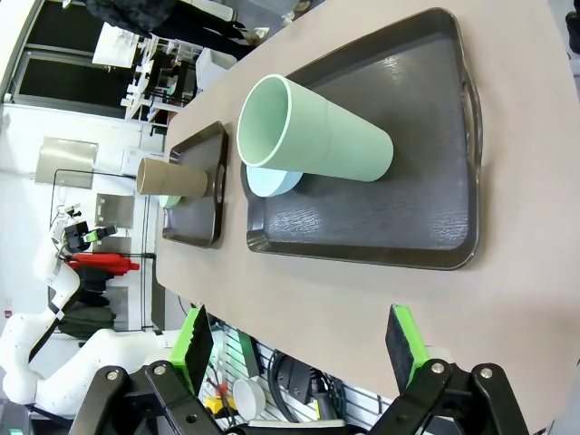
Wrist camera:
Let me know the depth of the spot at pixel <533, 278>. Answer: Estimated at 0.23 m.
Say how far the spot at pixel <58, 195> is from the spot at pixel <473, 292>. Answer: Straight line: 3.86 m.
Report the depth value at the spot at pixel <263, 15>. Answer: Its depth is about 2.41 m.
Report the depth value at the spot at pixel <58, 195>. Answer: It's about 2.95 m away.
Tell me how far into the scene the spot at pixel <130, 137> sits, measured from the camera. Answer: Close to 3.44 m.
